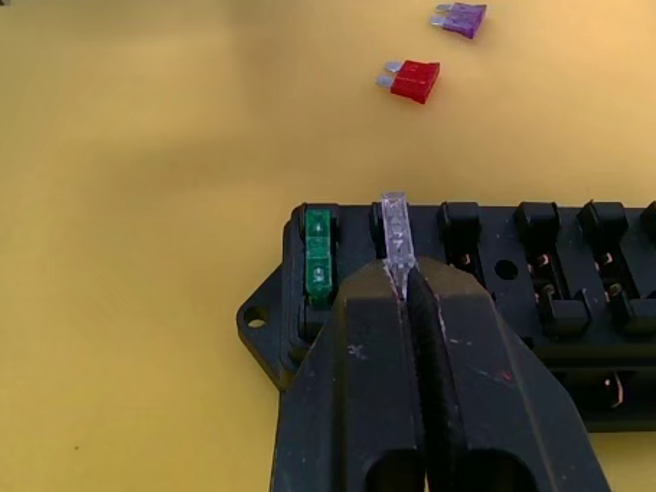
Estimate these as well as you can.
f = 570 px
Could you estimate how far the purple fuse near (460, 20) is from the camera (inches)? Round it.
9 in

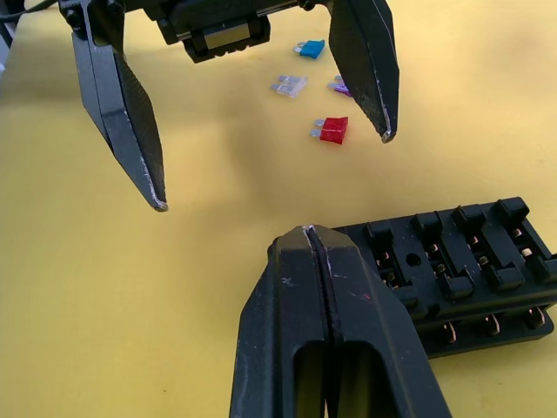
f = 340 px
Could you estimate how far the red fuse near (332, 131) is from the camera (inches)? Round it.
7 in

